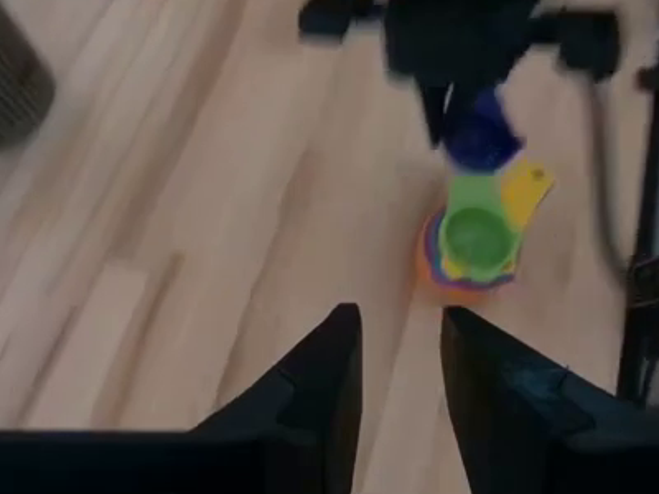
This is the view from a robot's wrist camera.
- Estimate depth: the spot at pixel x=104, y=132.
- 52.9 centimeters.
- Tell me the distance from the camera to the spot at pixel x=262, y=121.
- 53.7 centimeters.
- From the camera, how far is the spot at pixel x=10, y=177?
- 51.3 centimeters.
- How far does the camera sit from the spot at pixel x=231, y=180?
- 51.7 centimeters.
